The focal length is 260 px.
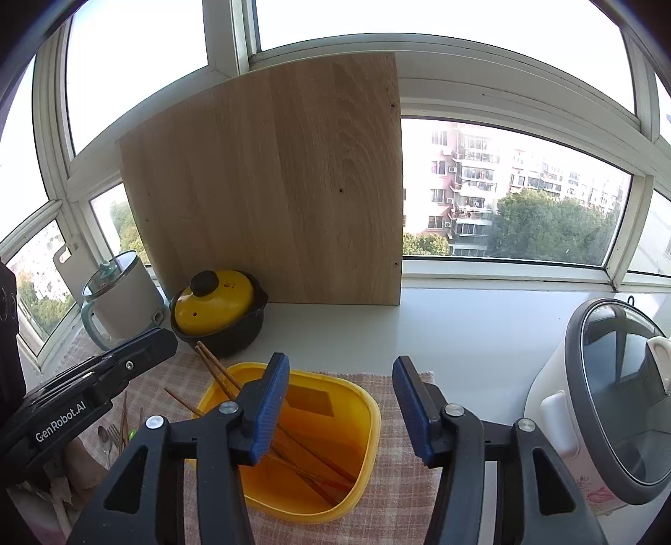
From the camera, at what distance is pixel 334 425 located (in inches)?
9.85

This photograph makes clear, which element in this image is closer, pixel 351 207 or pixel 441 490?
pixel 441 490

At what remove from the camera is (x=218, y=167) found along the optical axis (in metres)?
0.347

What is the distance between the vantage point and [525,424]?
0.203ft

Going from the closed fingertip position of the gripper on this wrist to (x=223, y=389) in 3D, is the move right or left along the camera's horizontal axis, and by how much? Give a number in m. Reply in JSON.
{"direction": "left", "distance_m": 0.101}

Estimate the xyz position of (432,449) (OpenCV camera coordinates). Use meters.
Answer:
(0.029, 0.049, 0.065)

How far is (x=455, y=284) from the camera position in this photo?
1.576 feet

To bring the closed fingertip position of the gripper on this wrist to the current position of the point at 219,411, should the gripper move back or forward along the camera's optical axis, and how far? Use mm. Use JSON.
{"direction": "back", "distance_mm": 56}

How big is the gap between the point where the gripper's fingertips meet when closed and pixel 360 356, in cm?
26.1

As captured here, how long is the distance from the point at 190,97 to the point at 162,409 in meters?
0.506

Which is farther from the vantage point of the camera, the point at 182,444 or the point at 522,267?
the point at 522,267

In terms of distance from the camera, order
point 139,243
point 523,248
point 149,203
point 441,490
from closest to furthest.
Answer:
1. point 441,490
2. point 149,203
3. point 523,248
4. point 139,243

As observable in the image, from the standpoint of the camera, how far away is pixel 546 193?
1.201 feet

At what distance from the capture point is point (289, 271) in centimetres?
44.9

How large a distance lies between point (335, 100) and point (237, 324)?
0.343m

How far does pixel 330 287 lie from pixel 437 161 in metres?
0.298

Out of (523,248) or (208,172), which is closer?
(208,172)

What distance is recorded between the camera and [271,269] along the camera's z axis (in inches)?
17.79

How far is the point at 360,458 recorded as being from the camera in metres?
0.256

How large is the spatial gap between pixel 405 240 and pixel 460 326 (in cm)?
20.4

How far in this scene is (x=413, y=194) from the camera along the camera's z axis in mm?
439

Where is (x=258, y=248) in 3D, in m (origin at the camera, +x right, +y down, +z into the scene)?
(-0.138, -0.075, 0.429)

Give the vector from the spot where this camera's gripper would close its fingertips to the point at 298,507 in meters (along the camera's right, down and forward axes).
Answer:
(-0.044, 0.202, 0.079)

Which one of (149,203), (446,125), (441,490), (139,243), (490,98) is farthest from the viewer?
(139,243)

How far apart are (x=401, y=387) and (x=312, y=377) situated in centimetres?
11.4

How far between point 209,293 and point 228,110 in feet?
0.937

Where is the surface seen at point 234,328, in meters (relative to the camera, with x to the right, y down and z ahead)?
(-0.151, 0.054, 0.356)
